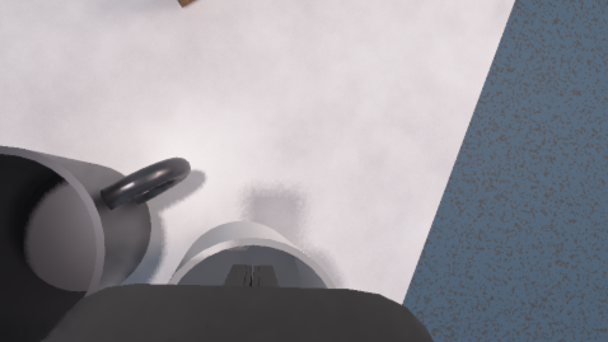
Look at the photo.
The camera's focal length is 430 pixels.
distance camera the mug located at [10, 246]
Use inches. 9 in
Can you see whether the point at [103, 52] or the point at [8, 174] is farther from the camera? the point at [103, 52]
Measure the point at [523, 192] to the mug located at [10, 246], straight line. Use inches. 42 in
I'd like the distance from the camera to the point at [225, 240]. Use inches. 7 in
